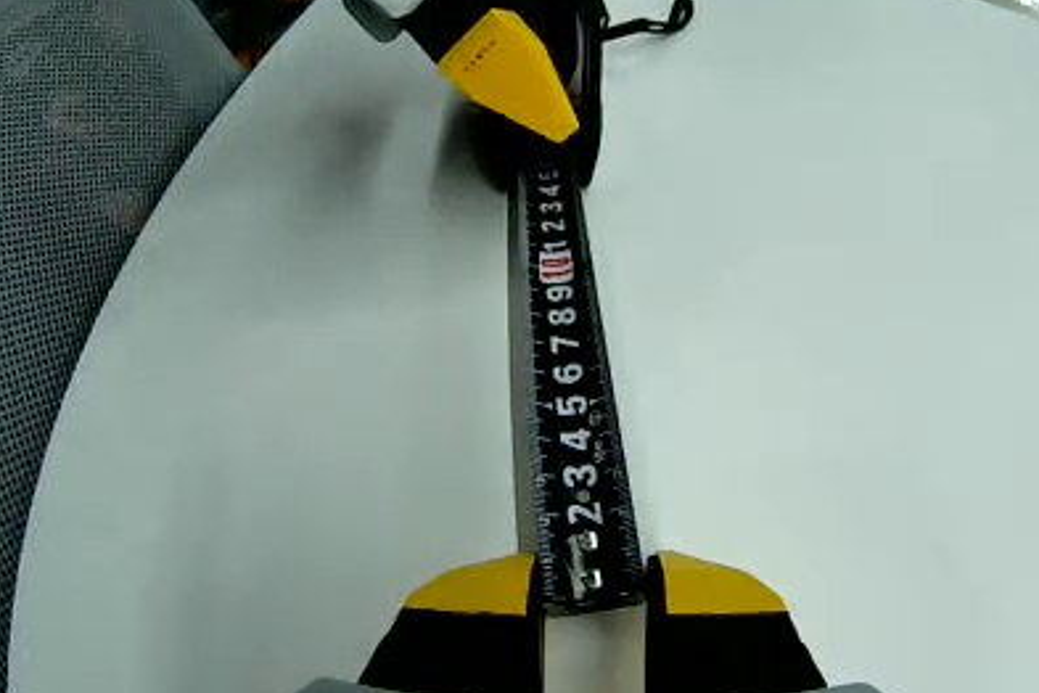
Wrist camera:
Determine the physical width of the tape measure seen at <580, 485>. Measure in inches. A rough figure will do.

Around 1in

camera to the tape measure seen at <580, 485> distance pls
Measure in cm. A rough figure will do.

Around 12cm

